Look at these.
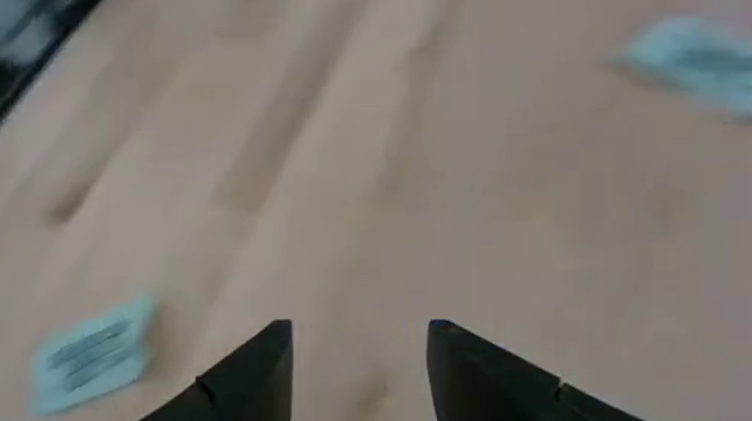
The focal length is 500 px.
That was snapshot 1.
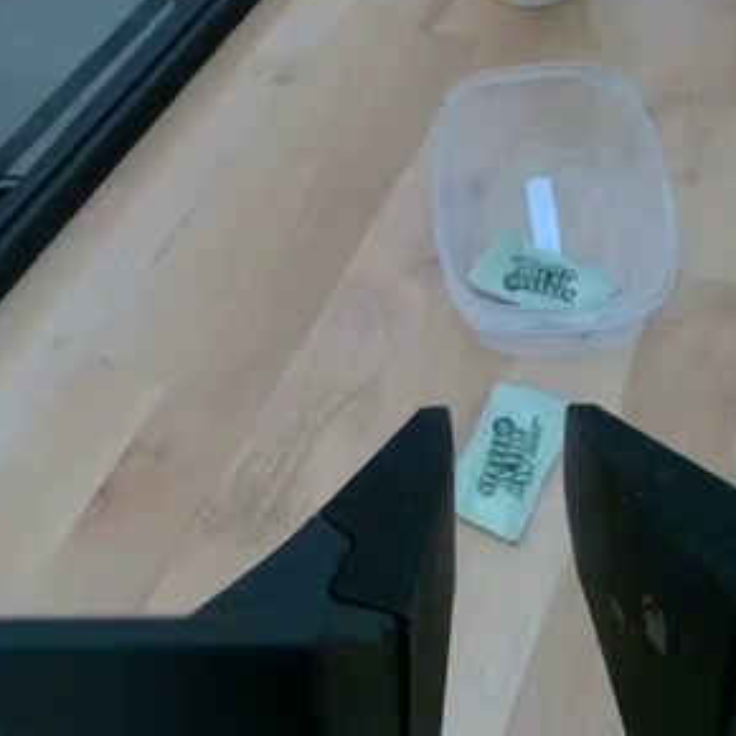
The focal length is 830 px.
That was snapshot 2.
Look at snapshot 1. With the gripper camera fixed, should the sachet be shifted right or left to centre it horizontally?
Right.

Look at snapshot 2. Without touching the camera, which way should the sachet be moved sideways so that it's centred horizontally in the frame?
Left.

